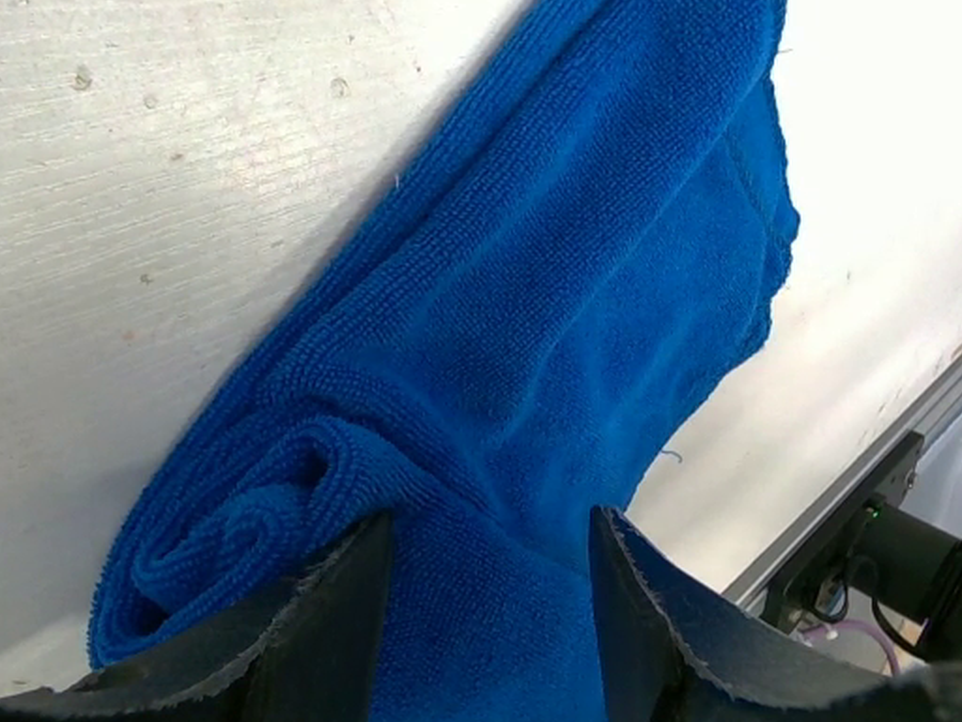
end effector advance needed to reach the blue towel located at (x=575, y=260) (cm) = 5.3
the blue towel horizontal side vs hand = right
